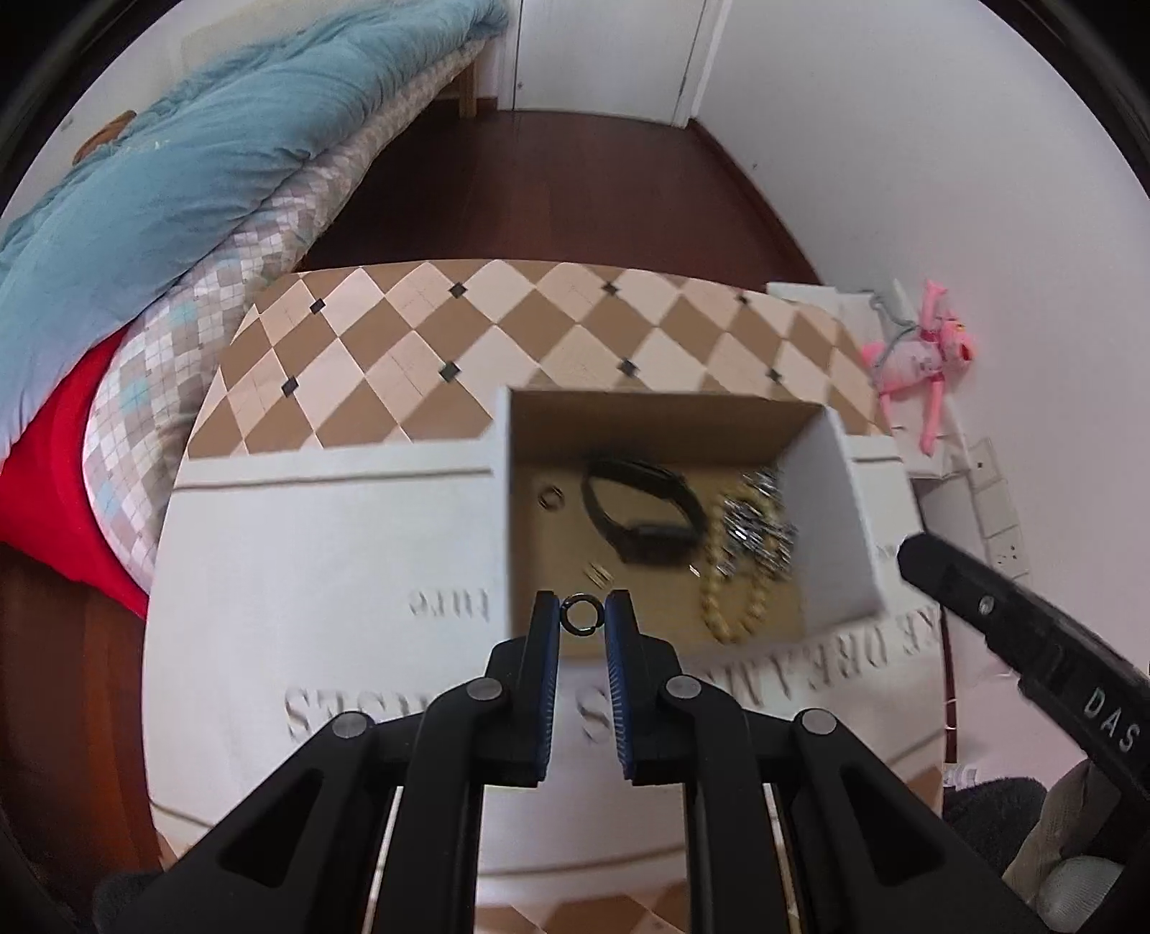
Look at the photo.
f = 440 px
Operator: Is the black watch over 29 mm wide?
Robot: Yes.
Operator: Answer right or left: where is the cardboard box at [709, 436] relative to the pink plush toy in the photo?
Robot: Left.
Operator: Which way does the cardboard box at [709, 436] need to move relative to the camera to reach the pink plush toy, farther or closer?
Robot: Farther.
